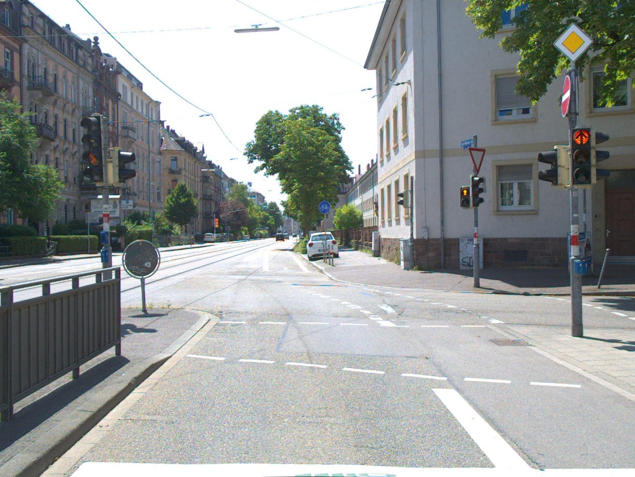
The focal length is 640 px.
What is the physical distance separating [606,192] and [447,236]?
5441mm

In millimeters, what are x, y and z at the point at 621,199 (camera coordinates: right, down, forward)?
(10167, -1241, 21545)

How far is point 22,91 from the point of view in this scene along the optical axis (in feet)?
163

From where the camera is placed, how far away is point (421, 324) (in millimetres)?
11059

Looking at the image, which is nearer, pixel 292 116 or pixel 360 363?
pixel 360 363

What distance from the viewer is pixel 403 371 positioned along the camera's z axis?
7463 mm

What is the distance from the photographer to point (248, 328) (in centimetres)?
1040

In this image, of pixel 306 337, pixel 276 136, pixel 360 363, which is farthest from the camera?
pixel 276 136

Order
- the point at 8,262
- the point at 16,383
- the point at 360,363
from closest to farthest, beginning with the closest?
the point at 16,383
the point at 360,363
the point at 8,262

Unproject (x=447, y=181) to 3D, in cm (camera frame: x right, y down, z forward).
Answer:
(467, -194, 2298)

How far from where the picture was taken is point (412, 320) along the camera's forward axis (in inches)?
463

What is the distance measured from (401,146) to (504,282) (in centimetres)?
933

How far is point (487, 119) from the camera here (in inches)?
886

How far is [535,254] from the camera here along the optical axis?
2199 cm

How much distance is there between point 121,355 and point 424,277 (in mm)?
14663

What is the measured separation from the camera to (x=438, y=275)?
21.3 m

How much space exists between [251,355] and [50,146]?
5017 cm

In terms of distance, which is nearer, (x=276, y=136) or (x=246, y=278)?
(x=246, y=278)

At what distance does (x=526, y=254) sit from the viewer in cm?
2209

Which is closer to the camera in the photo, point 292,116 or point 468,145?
point 468,145

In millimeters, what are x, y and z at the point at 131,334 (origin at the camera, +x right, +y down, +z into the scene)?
(-2727, 1337, 9385)

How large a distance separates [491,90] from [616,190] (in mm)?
5256

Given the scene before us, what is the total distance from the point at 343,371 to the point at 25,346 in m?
3.54
